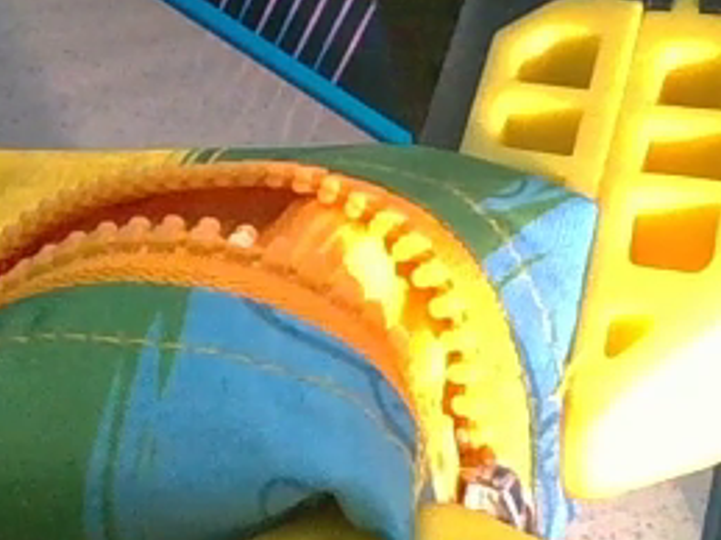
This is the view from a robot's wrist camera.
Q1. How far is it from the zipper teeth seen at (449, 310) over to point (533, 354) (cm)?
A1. 1.5

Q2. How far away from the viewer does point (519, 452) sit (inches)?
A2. 4.5

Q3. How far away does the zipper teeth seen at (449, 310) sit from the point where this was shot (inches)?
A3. 4.2

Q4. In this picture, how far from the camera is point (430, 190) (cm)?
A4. 11.6

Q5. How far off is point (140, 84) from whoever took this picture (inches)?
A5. 25.3

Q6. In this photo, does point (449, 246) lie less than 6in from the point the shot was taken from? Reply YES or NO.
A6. YES

